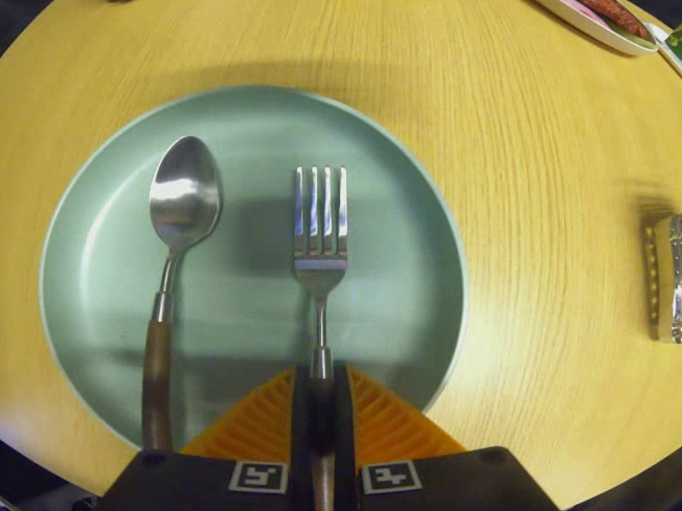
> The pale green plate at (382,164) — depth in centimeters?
15.5 cm
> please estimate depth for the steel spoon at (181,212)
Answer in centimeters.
15.3 cm
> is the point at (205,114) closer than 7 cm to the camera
no
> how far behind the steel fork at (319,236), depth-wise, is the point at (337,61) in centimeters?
3.0 cm
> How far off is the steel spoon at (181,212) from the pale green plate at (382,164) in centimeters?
10.0 cm
